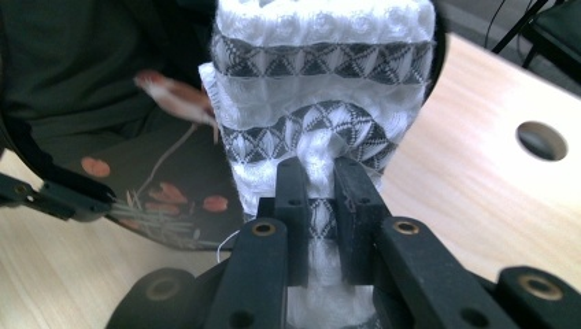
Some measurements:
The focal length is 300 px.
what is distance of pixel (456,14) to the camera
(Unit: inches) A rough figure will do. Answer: 51 in
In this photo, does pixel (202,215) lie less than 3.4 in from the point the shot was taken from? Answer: nope
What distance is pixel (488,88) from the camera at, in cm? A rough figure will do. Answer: 34 cm
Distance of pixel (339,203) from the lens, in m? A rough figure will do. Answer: 0.09 m
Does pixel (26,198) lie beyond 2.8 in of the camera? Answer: yep
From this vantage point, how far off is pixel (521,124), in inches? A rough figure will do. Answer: 12 in
